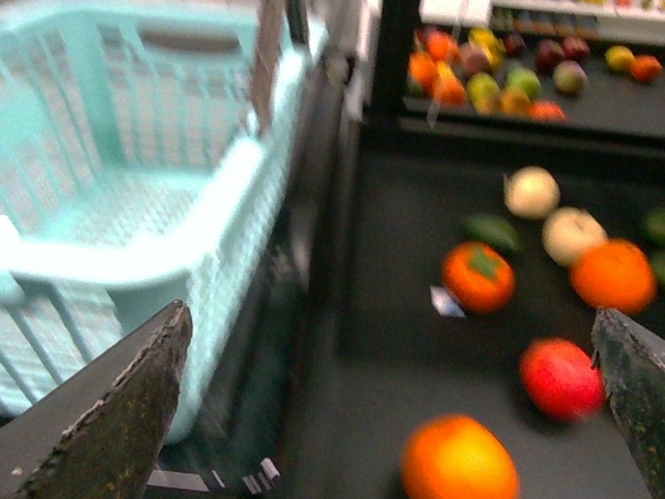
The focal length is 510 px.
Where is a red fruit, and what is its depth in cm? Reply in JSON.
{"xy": [562, 381], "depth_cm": 53.0}
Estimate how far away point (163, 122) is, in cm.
55.2
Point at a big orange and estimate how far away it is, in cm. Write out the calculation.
Location: (460, 470)
Opposite edges: (402, 464), (514, 464)
Apparent size = 514 − 402 = 112 px
Real size ≈ 9.8 cm
Distance = focal length × real size / apparent size = 510 × 9.8 / 112 = 44.6 cm
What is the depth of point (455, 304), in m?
0.689
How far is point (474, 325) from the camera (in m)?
0.660
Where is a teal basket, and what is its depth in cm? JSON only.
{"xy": [112, 177], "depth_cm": 56.1}
